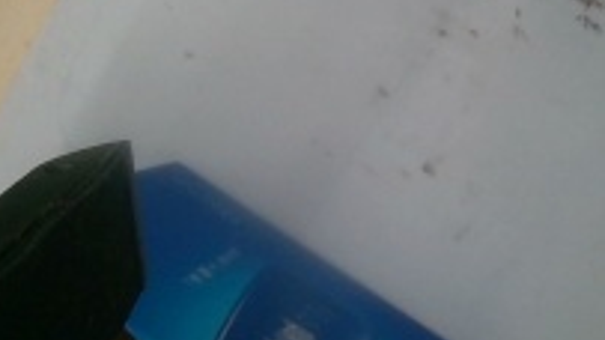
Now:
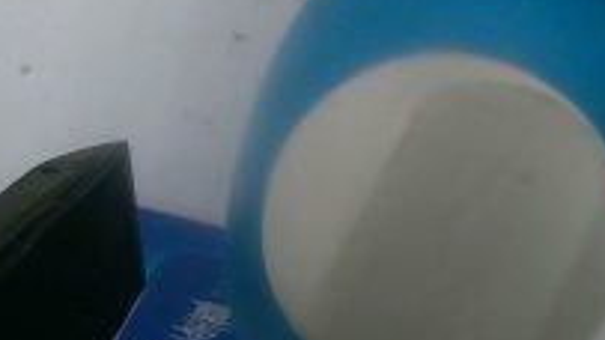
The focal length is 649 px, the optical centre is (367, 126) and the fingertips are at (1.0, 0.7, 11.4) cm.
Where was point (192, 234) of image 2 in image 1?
[283, 252]
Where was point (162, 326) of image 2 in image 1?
[258, 337]
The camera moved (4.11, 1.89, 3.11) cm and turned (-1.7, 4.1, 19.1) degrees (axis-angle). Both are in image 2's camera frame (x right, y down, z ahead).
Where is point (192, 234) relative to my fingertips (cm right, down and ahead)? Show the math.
In image 1: (283, 252)
Lens distortion: small
Corrected for the turn = (283, 252) rotated by (1.7, -4.1, -19.1) degrees = (280, 262)
Parallax in x = 280 - 192 = 88 px
Pixels from centre = 280 - 367 = -87 px
Depth = (focal length * move right - pixels from centre * move ahead) / parallax = (649 * 4.11 - (-87) * 3.11) / 88 = (2667.39 - (-270.57)) / 88 = 2937.96 / 88 = 33.4 cm
Right of the camera = (x - centre x) * depth / focal length = (192 - 367) * 33.4 / 649 = -9.0 cm
Down from the camera = (y - centre y) * depth / focal length = (234 - 126) * 33.4 / 649 = 5.6 cm
From the fingertips = (right, down, depth) - fingertips = (-9.0, 5.6, 33.4) - (1.0, 0.7, 11.4) = (-10.0, 4.9, 22.0) cm
Between the fingers? no
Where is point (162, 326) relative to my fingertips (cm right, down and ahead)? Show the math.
In image 1: (258, 337)
Lens distortion: small
Corrected for the turn = (258, 337) rotated by (1.7, -4.1, -19.1) degrees = (284, 350)
Parallax in x = 284 - 162 = 122 px
Pixels from centre = 284 - 367 = -83 px
Depth = (focal length * move right - pixels from centre * move ahead) / parallax = (649 * 4.11 - (-83) * 3.11) / 122 = (2667.39 - (-258.13)) / 122 = 2925.52 / 122 = 24.0 cm
Right of the camera = (x - centre x) * depth / focal length = (162 - 367) * 24.0 / 649 = -7.6 cm
Down from the camera = (y - centre y) * depth / focal length = (326 - 126) * 24.0 / 649 = 7.4 cm
From the fingertips = (right, down, depth) - fingertips = (-7.6, 7.4, 24.0) - (1.0, 0.7, 11.4) = (-8.6, 6.7, 12.6) cm
Between the fingers? no
